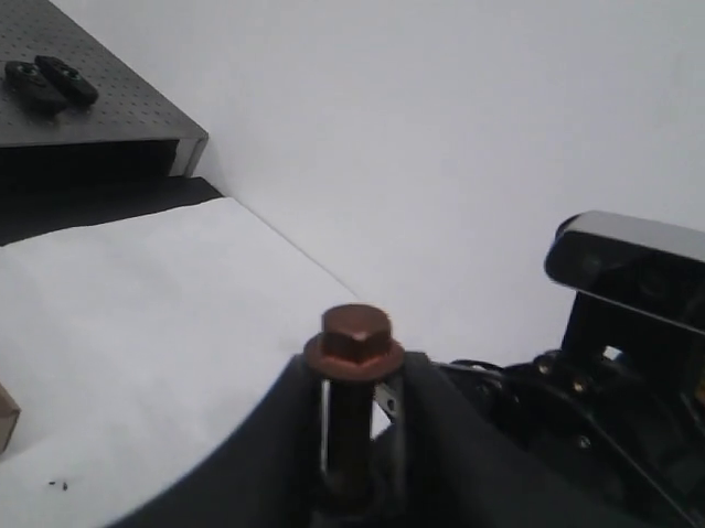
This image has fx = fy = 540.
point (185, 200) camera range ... 79.7 centimeters.
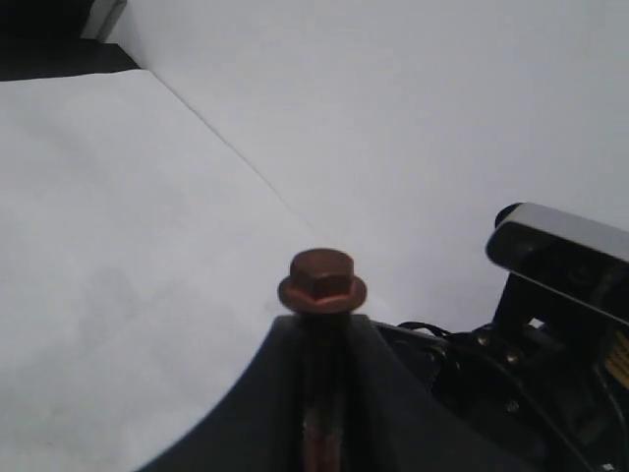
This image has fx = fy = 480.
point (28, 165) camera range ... 48.3 centimeters.
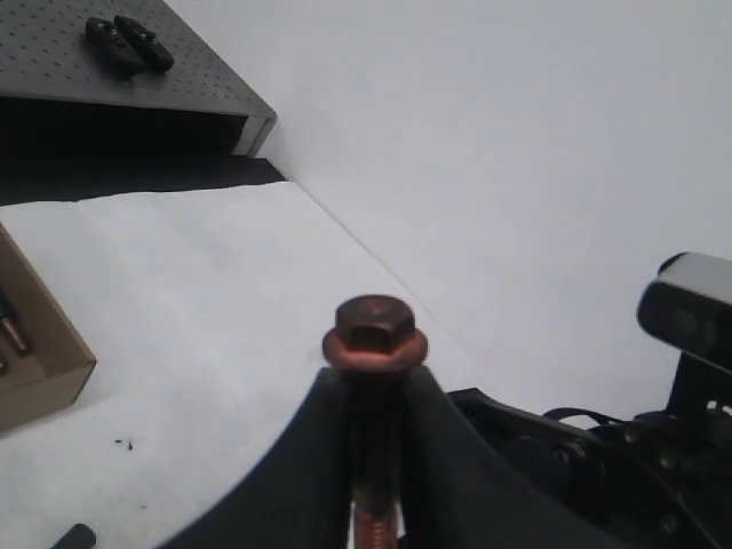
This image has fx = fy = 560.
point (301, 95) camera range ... 83.6 centimeters.
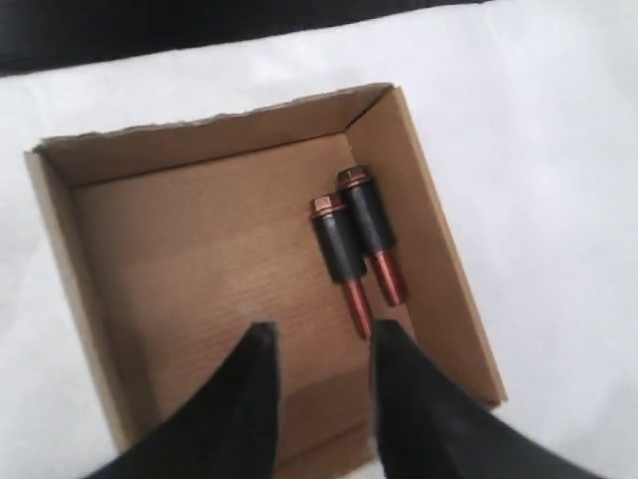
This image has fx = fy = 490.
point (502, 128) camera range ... 31.2 centimeters.
